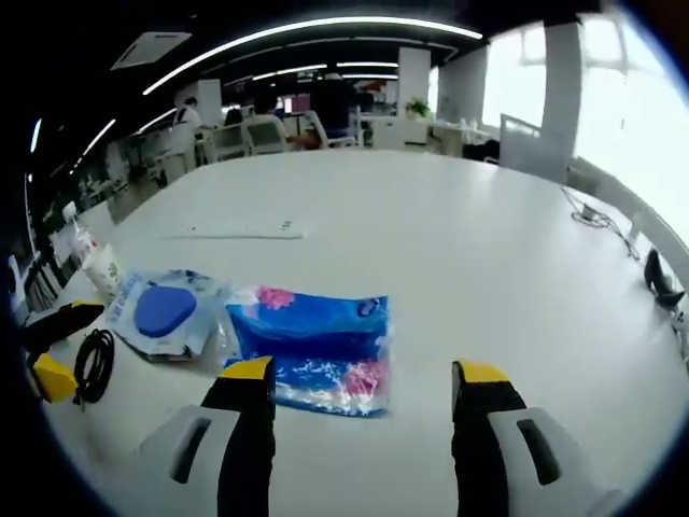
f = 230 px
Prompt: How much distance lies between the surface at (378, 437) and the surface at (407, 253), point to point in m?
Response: Approx. 0.210 metres

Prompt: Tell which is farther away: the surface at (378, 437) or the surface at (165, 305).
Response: The surface at (165, 305)

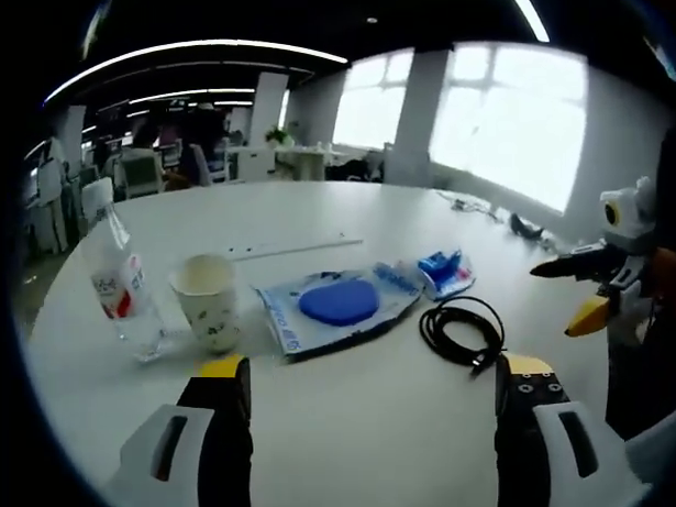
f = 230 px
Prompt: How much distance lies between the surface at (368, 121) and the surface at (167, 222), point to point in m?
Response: Approx. 3.664 metres

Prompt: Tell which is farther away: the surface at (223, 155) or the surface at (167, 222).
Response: The surface at (223, 155)

